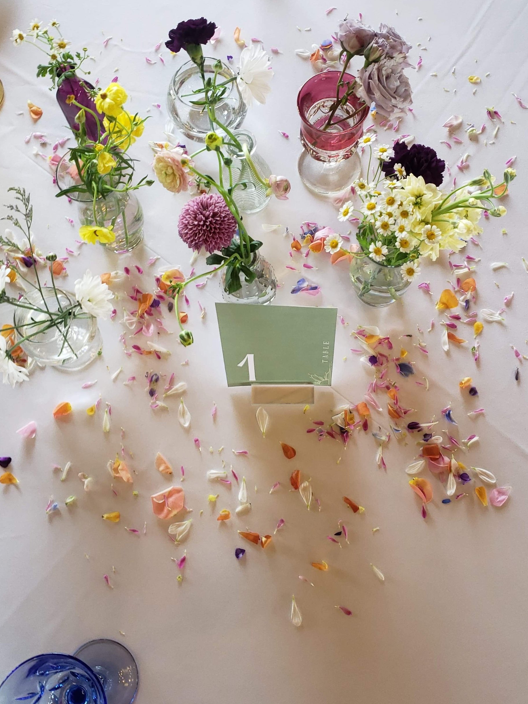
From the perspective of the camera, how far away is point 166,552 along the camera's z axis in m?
0.96

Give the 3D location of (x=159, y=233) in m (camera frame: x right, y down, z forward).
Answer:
(-0.18, -0.21, 1.10)

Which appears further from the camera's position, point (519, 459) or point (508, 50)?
point (508, 50)

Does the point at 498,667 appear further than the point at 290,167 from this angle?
No

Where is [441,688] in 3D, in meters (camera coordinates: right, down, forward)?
(0.25, 0.47, 0.91)

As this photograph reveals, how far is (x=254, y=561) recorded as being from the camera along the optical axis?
0.95 metres

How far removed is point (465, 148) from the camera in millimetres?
1113

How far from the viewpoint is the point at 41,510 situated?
99 centimetres

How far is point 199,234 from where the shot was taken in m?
0.79

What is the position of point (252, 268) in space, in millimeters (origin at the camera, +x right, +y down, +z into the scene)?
(-17, -129, 966)

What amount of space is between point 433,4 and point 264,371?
0.80 metres

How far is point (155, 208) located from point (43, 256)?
21cm

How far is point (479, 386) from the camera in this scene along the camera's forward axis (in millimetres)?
1008

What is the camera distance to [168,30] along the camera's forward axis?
1.17m

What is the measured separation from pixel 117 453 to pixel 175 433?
0.31ft

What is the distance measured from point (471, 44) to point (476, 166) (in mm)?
256

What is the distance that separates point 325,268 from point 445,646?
0.60 metres

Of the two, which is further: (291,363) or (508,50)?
(508,50)

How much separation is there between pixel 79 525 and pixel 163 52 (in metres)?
0.87

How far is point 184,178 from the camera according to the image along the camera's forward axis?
0.84m

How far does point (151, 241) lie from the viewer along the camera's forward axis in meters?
1.10
